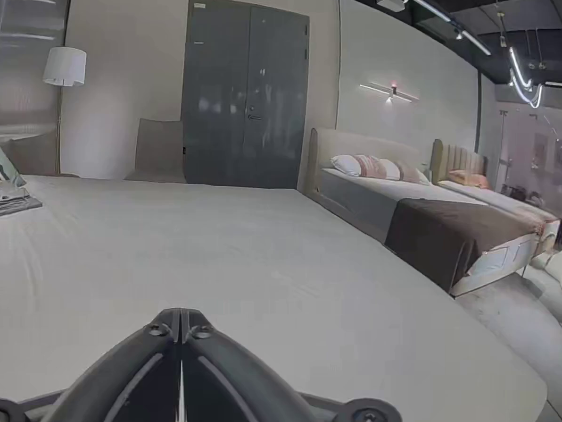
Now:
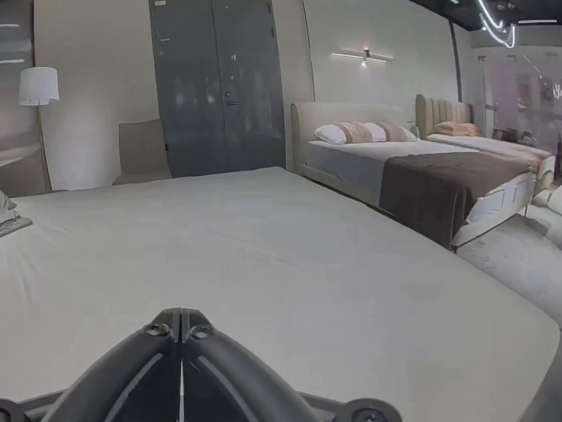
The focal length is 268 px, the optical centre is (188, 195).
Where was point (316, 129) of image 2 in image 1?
[333, 157]
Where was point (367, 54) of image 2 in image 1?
[393, 90]
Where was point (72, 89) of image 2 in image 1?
[97, 76]
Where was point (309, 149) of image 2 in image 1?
[323, 176]
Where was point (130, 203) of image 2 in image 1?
[145, 202]
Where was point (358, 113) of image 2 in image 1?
[375, 148]
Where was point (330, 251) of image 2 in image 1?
[346, 285]
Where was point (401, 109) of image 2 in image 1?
[418, 150]
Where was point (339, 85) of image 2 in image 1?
[362, 117]
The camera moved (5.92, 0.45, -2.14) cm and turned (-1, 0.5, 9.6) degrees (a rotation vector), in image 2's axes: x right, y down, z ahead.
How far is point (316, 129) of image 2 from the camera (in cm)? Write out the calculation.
In image 1: (333, 157)
Lens distortion: too large to triangulate
Depth by eye ≈ 276.7 cm
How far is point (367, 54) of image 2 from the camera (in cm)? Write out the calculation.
In image 1: (393, 90)
Lens distortion: too large to triangulate
Depth by eye ≈ 277.6 cm
